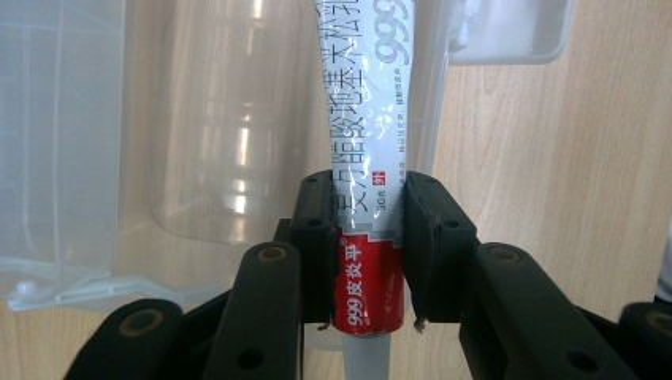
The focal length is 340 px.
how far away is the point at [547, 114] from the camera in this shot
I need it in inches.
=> 8.7 inches.
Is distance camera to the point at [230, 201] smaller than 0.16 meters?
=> no
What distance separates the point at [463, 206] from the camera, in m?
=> 0.234 meters or so.
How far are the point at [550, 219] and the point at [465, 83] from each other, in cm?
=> approx 10.8 centimeters
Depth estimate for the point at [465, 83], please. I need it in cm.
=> Looks like 22.4 centimeters.
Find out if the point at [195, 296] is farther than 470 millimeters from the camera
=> no
